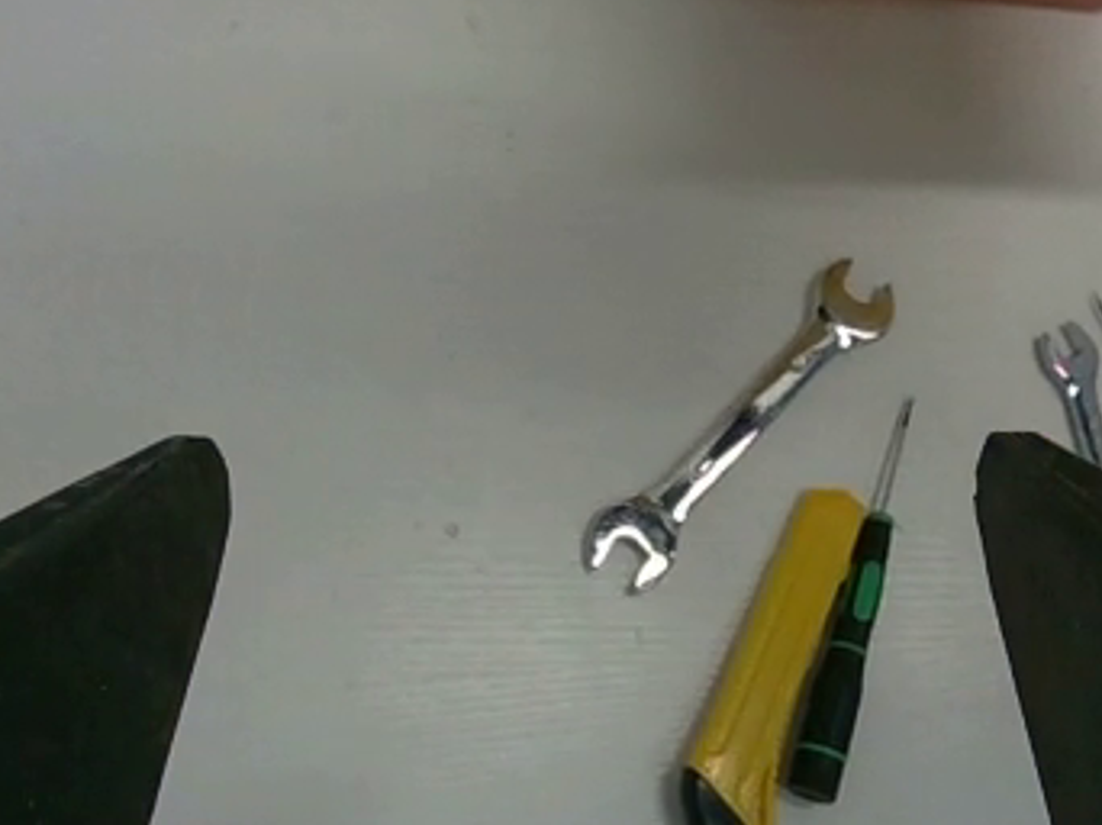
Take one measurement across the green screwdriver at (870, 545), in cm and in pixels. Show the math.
Physical size ≈ 14.5 cm
Edge pixels: (807, 800), (907, 400)
Size in the image = √((907 − 807)² + (800 − 400)²) = 412 px
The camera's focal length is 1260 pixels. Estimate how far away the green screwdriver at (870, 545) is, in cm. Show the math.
Depth = focal length × physical size / size in the image = 1260 × 14.5 / 412 = 44.3 cm
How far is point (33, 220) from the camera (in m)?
0.379
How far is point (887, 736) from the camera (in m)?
0.413
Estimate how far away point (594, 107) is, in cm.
45.7
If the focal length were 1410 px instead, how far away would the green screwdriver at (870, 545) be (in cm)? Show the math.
Depth = focal length × physical size / size in the image = 1410 × 14.5 / 412 = 49.6 cm
